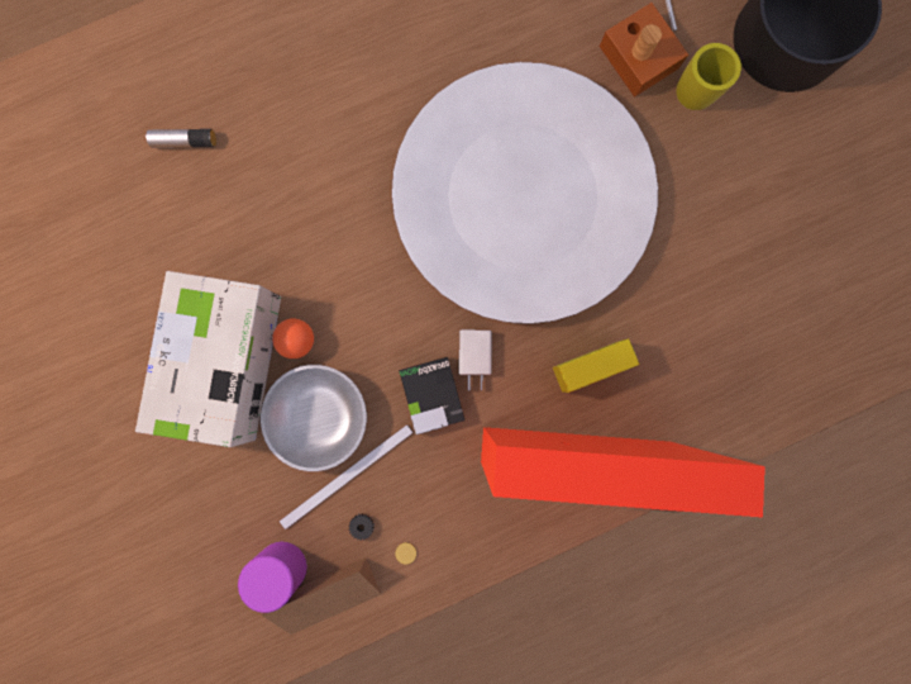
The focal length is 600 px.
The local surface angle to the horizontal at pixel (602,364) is 0 degrees.
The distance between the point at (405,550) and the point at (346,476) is 9.5 centimetres.
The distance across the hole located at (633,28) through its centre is 1.3 centimetres.
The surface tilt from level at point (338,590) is 49 degrees.
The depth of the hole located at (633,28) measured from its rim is 1.2 centimetres.
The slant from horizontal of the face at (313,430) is 0 degrees.
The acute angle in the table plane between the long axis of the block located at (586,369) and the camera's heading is 65 degrees.
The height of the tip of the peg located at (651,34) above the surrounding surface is 3.0 centimetres.
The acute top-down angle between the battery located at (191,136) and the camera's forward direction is 86 degrees.
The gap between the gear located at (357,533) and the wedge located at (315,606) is 1.9 centimetres.
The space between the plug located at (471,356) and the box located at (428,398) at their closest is 0.7 centimetres.
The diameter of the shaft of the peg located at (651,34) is 2.0 centimetres.
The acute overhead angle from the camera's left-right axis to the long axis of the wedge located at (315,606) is 23 degrees.
